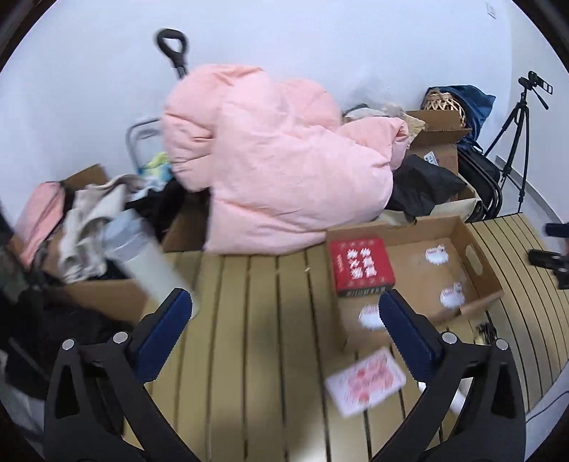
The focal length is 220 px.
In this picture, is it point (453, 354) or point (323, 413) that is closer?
point (453, 354)

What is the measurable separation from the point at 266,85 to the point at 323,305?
0.440 meters

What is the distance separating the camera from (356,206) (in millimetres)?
382

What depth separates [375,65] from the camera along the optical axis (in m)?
0.599

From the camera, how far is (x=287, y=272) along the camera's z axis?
41.7 centimetres

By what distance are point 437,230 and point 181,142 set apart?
60.6 centimetres

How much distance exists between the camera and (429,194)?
1.444 feet

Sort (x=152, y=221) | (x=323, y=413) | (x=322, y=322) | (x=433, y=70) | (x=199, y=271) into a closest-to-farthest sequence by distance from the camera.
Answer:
(x=323, y=413) < (x=322, y=322) < (x=199, y=271) < (x=152, y=221) < (x=433, y=70)

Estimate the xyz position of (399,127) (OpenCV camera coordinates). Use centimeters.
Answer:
(25.6, -22.8, 40.8)

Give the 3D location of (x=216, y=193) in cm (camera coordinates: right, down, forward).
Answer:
(-12.2, -6.7, 38.0)

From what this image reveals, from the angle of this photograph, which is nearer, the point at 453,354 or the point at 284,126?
the point at 453,354

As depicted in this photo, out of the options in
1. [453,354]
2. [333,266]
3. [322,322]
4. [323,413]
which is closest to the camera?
[453,354]

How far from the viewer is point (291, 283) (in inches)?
15.78

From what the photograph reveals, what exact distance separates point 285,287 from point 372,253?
169 millimetres

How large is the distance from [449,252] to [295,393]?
412 mm

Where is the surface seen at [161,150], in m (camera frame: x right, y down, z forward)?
(-0.518, -0.333, 0.784)

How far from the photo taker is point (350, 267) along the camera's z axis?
0.367m

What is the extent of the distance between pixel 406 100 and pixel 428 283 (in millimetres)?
747

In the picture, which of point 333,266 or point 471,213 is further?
point 471,213

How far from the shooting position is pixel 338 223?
0.397 metres

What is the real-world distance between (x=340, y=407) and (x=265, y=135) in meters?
0.427

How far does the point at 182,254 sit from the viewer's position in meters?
0.478

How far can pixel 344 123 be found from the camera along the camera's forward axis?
64.1 centimetres
